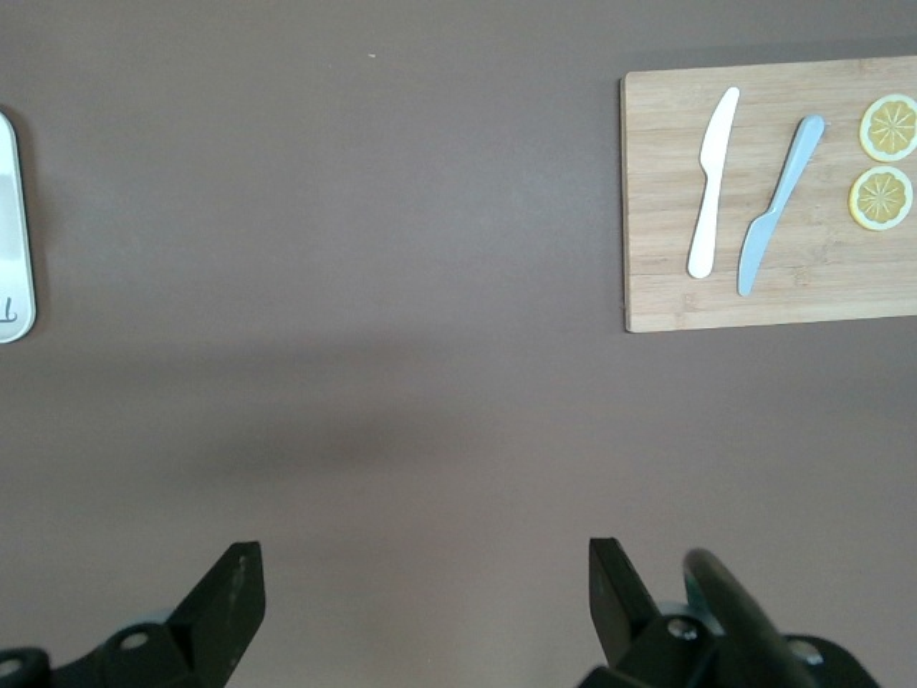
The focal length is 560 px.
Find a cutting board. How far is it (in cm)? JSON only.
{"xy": [767, 201], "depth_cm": 51.3}
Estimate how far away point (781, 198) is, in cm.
51.2
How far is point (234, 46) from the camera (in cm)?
49.8
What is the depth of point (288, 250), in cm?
52.5
